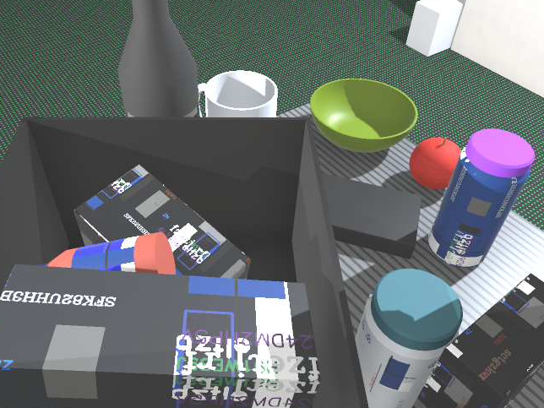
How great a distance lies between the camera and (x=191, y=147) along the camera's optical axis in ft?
1.60

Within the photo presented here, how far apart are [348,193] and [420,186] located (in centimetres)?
11.4

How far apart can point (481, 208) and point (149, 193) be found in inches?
12.54

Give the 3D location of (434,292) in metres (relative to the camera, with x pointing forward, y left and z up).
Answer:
(0.369, -0.116, -0.063)

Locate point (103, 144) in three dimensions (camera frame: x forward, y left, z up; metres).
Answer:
(0.478, 0.158, 0.056)

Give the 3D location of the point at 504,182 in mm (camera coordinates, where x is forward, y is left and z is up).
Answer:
(486, -217, 21)

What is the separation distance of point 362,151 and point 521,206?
1317 mm

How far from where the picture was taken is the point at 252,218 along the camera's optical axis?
0.56 metres

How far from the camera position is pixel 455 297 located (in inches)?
14.45

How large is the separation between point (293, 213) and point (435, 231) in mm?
159

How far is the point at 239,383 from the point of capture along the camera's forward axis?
0.940ft

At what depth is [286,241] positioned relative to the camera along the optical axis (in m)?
0.59

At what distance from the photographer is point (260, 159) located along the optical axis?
0.50m

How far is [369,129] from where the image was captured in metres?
0.75

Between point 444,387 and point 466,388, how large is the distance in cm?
2.0

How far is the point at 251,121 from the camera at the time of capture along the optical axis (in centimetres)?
47.2

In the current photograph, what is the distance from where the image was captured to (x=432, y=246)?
0.58 m
